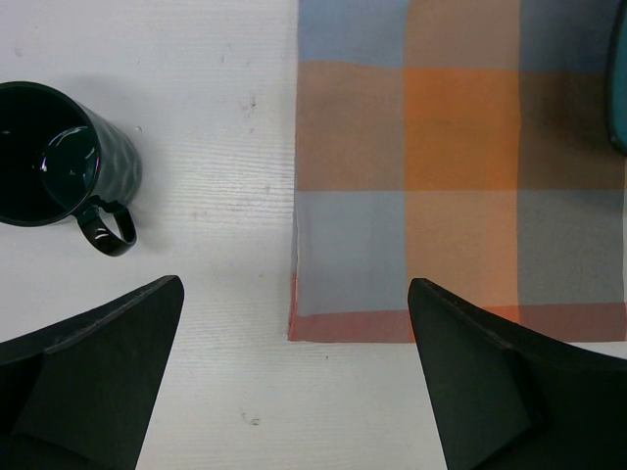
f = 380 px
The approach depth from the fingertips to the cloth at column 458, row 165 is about 18 centimetres.
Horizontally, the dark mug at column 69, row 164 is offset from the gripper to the left.
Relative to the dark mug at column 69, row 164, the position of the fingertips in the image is lower.
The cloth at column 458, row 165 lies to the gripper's right.
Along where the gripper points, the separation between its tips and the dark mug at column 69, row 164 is 16 centimetres.
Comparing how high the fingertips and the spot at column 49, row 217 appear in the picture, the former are lower.
